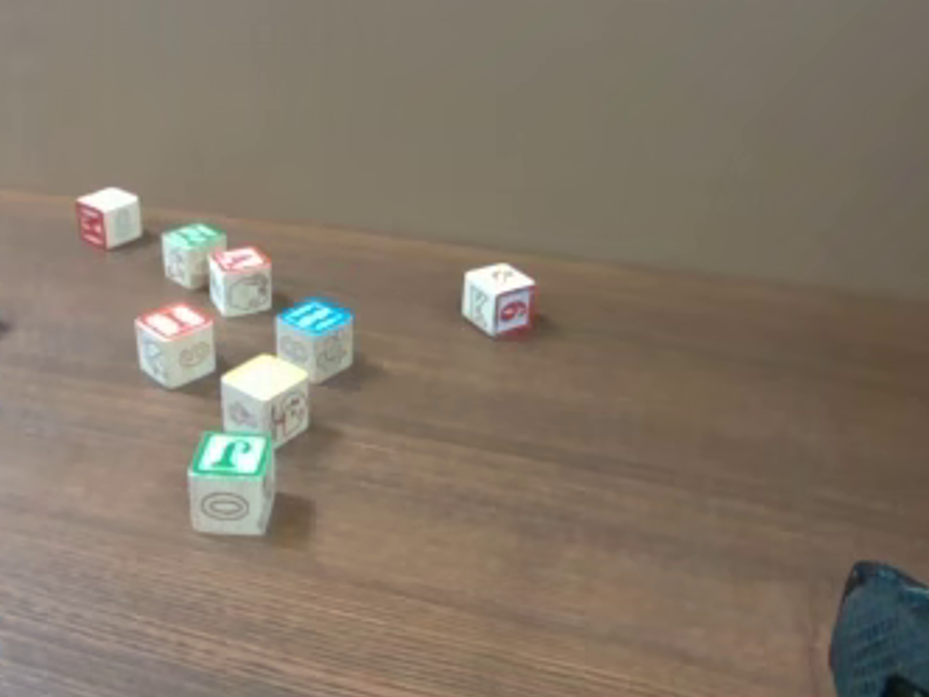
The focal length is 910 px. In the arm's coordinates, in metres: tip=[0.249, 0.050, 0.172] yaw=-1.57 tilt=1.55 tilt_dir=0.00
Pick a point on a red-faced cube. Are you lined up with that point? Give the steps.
Red-faced cube: at (172, 328)
Going straight down, the gripper lands: below the picture
Gap right in the picture: about -0.112 m
Gap up in the picture: about 0.331 m
Picture right, in the arm's axes = (cos(yaw), sin(yaw)) = (cos(-1.57), sin(-1.57)) = (0.001, -1.000)
Picture up, in the arm's axes = (-sin(yaw), cos(yaw)) = (1.000, 0.001)
Move = gap right * picture right + gap up * picture up = -0.112 * (0.001, -1.000) + 0.331 * (1.000, 0.001) = (0.331, 0.112) m
New position = tip + move = (0.249, 0.050) + (0.331, 0.112) = (0.580, 0.162) m
Length of the move = sqrt(0.331^2 + 0.112^2) = 0.349 m
Lined up (within 0.02 m)? 0.349 >= 0.02, so no
